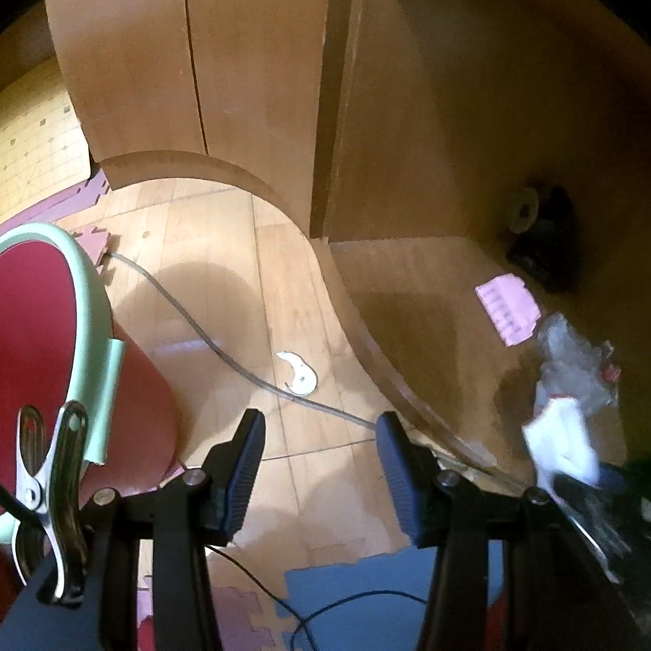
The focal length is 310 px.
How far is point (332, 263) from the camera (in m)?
0.337
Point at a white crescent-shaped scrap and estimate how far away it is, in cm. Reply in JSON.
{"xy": [298, 375], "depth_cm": 40.3}
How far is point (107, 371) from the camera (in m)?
0.150
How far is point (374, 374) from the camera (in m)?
0.379
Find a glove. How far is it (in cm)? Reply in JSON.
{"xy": [562, 438], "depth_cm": 16.3}
